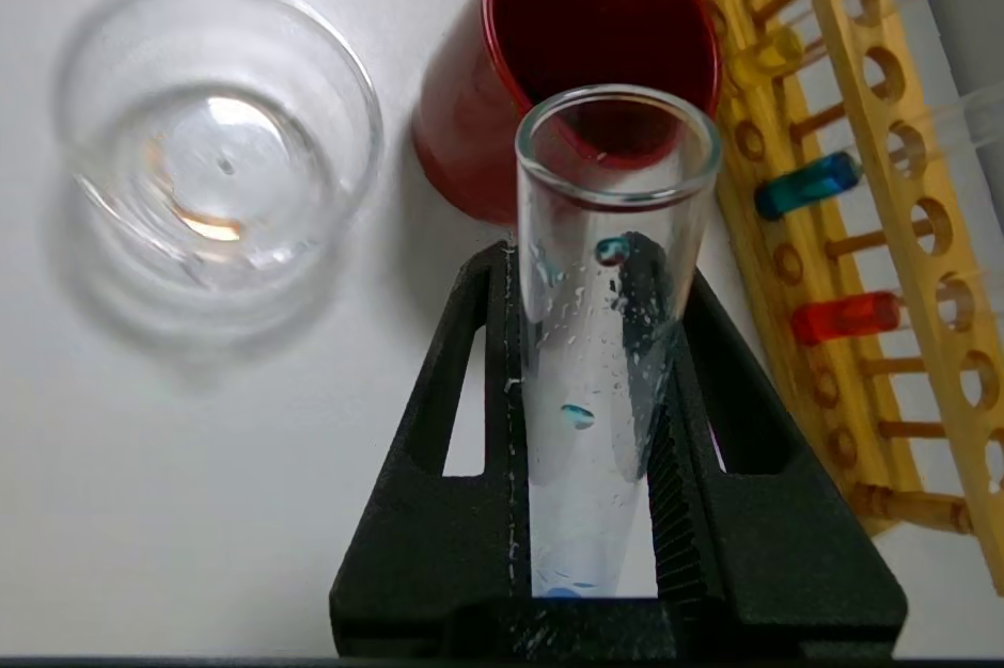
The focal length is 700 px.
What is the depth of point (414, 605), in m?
0.101
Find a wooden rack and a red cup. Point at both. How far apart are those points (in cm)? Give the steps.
Wooden rack: at (795, 253), depth: about 32.5 cm
Red cup: at (581, 15), depth: about 23.7 cm
Difference across the image: about 13.2 cm
Depth difference = 32.5 - 23.7 = 8.8 cm
Straight-line distance = sqrt(difference across the image^2 + depth difference^2) = sqrt(13.2^2 + 8.8^2) = 15.9 cm
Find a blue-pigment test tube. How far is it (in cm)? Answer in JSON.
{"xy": [833, 173], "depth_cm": 27.9}
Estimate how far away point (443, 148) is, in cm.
23.7
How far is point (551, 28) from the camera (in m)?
0.243
